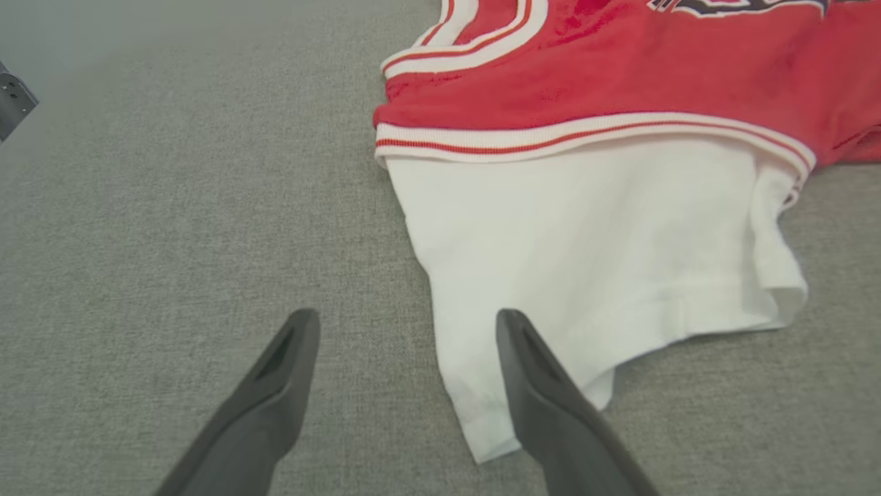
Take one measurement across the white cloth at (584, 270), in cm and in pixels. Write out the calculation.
Actual size ≈ 10.9 cm
Opposite edges: (433, 310), (776, 220)
Apparent size = sqrt((776 - 433)^2 + (310 - 220)^2) = 355 px
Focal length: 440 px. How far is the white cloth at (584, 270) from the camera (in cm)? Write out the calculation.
Distance = focal length * actual size / apparent size = 440 * 10.9 / 355 = 13.5 cm
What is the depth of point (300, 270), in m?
0.17
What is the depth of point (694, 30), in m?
0.18
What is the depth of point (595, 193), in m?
0.15
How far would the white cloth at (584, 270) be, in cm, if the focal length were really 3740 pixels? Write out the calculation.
Distance = focal length * actual size / apparent size = 3740 * 10.9 / 355 = 114.8 cm
